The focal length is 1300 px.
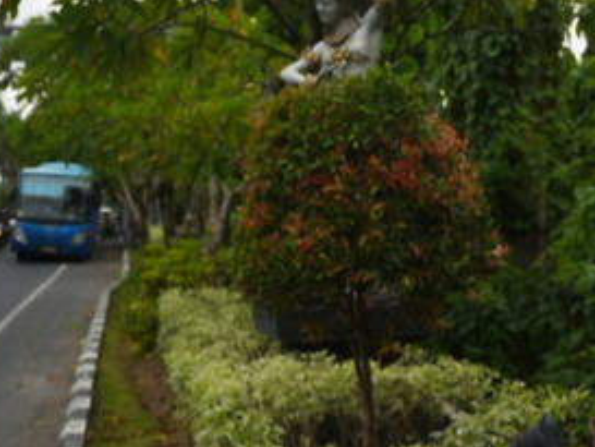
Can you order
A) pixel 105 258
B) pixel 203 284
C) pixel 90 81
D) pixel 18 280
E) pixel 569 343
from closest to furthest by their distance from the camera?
pixel 569 343
pixel 90 81
pixel 203 284
pixel 18 280
pixel 105 258

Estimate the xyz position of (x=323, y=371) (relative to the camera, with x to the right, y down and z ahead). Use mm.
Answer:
(143, 796, 7119)

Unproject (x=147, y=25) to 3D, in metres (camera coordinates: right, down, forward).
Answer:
(-1.02, -1.35, 8.74)

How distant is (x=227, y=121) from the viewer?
40.7 ft

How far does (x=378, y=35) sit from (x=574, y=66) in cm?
279

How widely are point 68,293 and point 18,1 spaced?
1477cm

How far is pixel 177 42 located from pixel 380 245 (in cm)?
418

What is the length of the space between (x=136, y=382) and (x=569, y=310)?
4464 mm

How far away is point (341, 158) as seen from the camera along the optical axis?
19.5ft

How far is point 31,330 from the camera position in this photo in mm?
16053

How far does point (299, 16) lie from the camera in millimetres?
10478

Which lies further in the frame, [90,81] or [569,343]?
[90,81]

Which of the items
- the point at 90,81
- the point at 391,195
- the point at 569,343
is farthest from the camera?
the point at 90,81

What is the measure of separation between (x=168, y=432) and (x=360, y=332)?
2902 mm

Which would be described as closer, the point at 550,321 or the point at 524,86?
the point at 550,321

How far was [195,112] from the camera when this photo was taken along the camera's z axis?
48.5 feet

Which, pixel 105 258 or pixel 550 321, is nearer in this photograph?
pixel 550 321

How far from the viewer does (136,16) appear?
849 cm

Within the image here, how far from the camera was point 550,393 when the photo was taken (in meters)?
6.20

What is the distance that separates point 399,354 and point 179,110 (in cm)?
876

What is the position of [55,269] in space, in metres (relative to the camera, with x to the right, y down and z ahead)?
(-5.74, 1.06, 31.11)

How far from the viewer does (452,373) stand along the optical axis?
271 inches

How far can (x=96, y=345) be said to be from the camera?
513 inches
